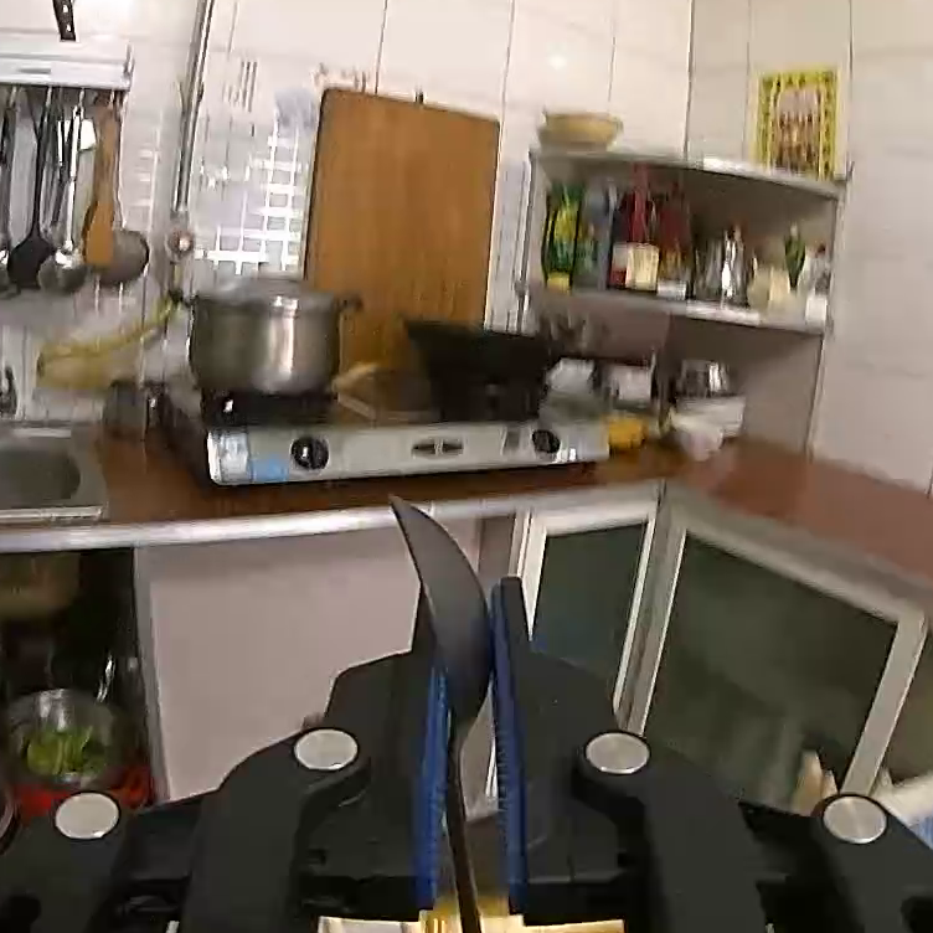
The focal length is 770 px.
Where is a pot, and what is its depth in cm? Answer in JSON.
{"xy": [264, 334], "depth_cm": 111.8}
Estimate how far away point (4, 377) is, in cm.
115.0
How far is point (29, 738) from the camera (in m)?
1.01
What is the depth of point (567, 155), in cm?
171.4
